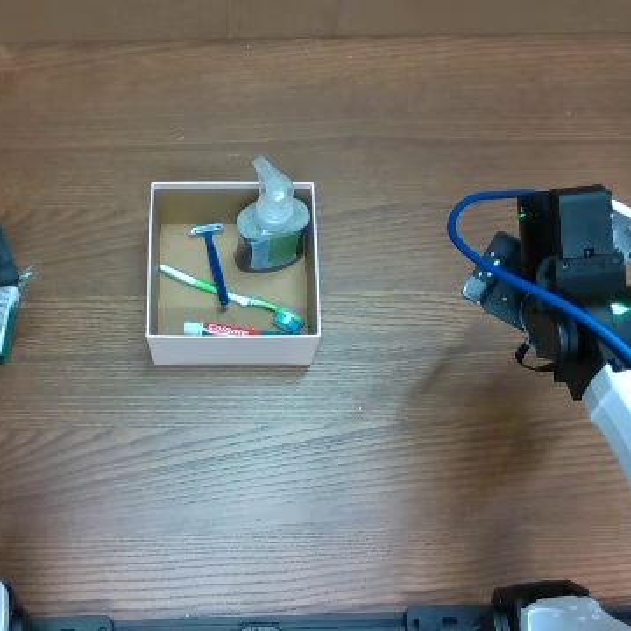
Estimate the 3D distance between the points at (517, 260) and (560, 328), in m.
0.182
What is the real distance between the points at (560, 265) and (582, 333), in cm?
6.8
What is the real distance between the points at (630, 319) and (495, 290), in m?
0.195
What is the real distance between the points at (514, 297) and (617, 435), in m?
0.216
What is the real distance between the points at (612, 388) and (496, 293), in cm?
21.8
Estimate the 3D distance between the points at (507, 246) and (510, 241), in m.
0.005
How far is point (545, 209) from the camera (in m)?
0.575
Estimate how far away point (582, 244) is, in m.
0.557
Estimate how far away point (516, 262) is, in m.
0.686
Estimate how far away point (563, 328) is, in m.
0.516
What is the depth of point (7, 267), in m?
0.790
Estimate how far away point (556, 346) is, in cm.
51.9
